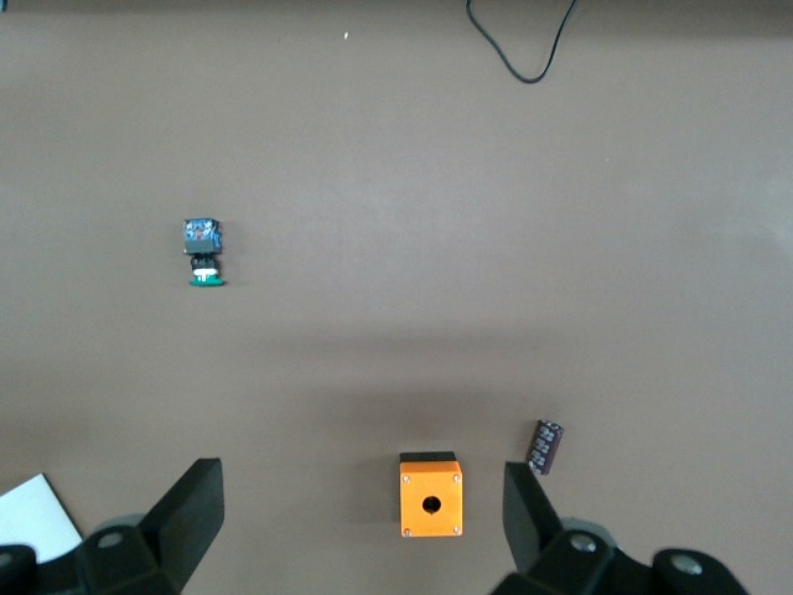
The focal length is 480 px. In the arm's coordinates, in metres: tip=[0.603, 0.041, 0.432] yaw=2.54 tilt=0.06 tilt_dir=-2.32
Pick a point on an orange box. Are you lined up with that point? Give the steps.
Orange box: at (430, 476)
Going straight down, the gripper lands at: (384, 327)
Error right in the image: about 0.052 m
Error up in the image: about -0.169 m
Image right, in the arm's axes = (cos(yaw), sin(yaw)) = (cos(2.54), sin(2.54)) = (-0.824, 0.566)
Image up, in the arm's axes = (-sin(yaw), cos(yaw)) = (-0.566, -0.824)
Move = error right * image right + error up * image up = 0.052 * (-0.824, 0.566) + (-0.169) * (-0.566, -0.824) = (0.053, 0.169) m
Target = tip + move = (0.603, 0.041) + (0.053, 0.169) = (0.656, 0.210) m
Length of the move = sqrt(0.053^2 + 0.169^2) = 0.177 m
Lined up (within 0.02 m)? 0.177 >= 0.02, so no
